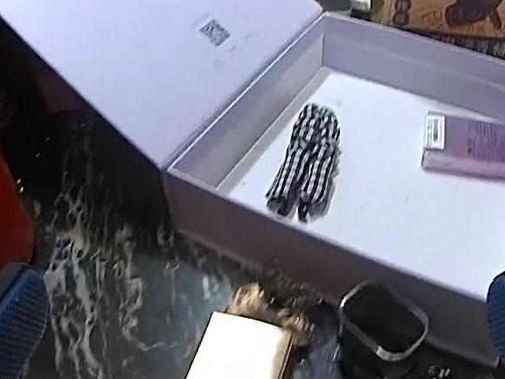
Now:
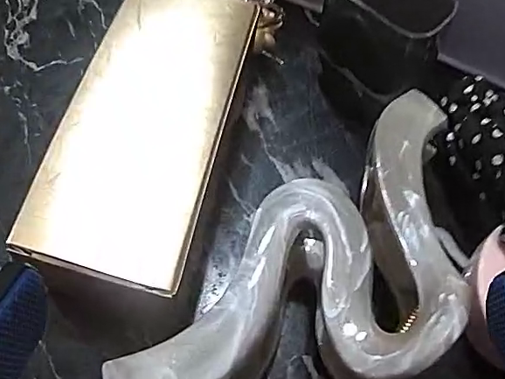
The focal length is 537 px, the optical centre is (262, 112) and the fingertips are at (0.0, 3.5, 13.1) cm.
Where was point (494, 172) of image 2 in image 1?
out of view
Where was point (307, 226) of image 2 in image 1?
out of view
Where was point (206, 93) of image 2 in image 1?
out of view
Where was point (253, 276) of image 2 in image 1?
out of view
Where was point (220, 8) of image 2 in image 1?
[268, 339]
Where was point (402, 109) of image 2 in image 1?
out of view
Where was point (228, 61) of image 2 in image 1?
out of view
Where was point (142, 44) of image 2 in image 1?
[219, 365]
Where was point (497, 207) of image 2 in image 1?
out of view
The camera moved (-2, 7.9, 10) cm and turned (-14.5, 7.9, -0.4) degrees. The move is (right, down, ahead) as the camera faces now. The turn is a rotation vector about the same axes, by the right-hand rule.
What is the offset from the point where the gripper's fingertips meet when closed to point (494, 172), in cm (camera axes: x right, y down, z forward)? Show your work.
Match in image 1: out of view, so can't triangulate
Depth by eye ≈ 14.7 cm
Right of the camera ≈ 6.9 cm
Down from the camera ≈ 1.8 cm
From the fingertips = (right, down, depth) - fingertips = (6.9, 1.8, 14.7) - (0.0, 3.5, 13.1) = (6.9, -1.7, 1.6) cm
Would the fingertips close on that exact spot? no
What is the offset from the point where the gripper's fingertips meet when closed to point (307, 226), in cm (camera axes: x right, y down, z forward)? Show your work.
Match in image 1: out of view, so can't triangulate
Depth by eye ≈ 13.1 cm
Right of the camera = (x - centre x) × depth / focal length = (307 - 262) × 13.1 / 537 = 1.1 cm
Down from the camera = (y - centre y) × depth / focal length = (226 - 112) × 13.1 / 537 = 2.8 cm
From the fingertips = (right, down, depth) - fingertips = (1.1, 2.8, 13.1) - (0.0, 3.5, 13.1) = (1.1, -0.7, 0.0) cm
Would the fingertips close on that exact spot? yes
